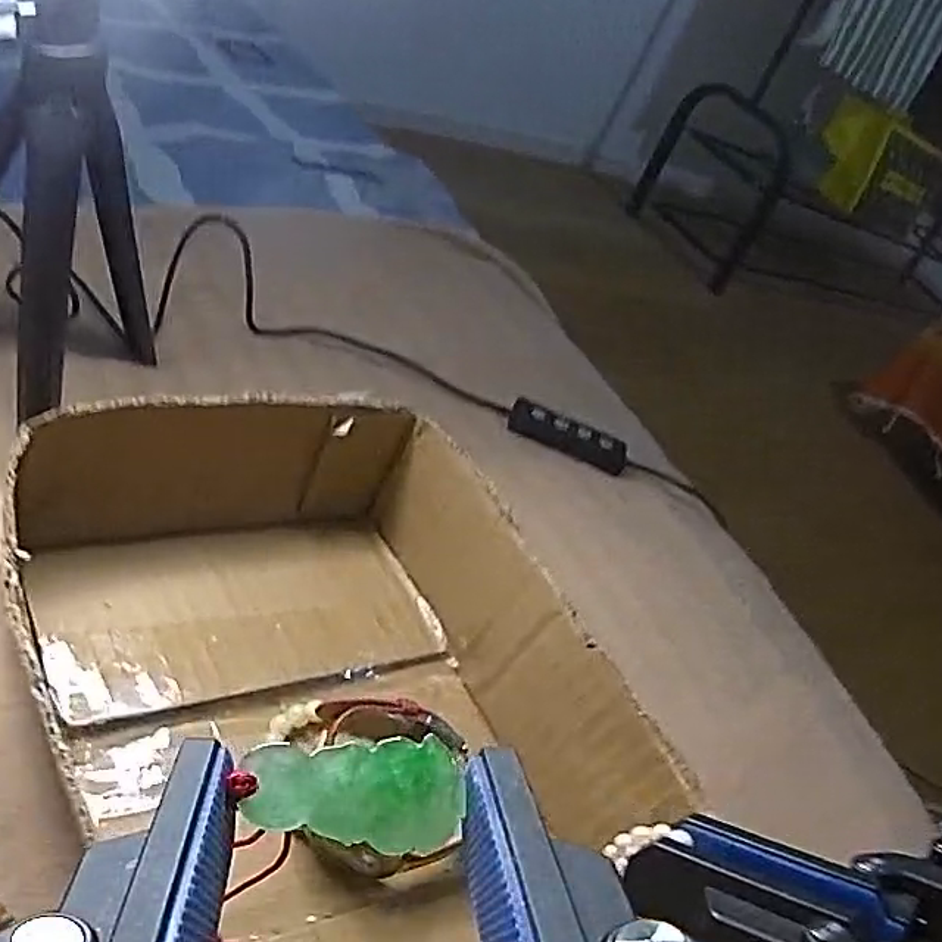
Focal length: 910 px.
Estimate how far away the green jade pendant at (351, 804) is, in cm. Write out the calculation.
Physical size ≈ 1.5 cm
Edge pixels: (349, 742), (353, 845)
Apparent size = √((353 - 349)² + (845 - 742)²) = 103 px
Distance = focal length · physical size / apparent size = 910 · 1.5 / 103 = 13.3 cm
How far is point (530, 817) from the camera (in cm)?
10.1
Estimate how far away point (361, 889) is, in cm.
27.4
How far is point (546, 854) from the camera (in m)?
0.09
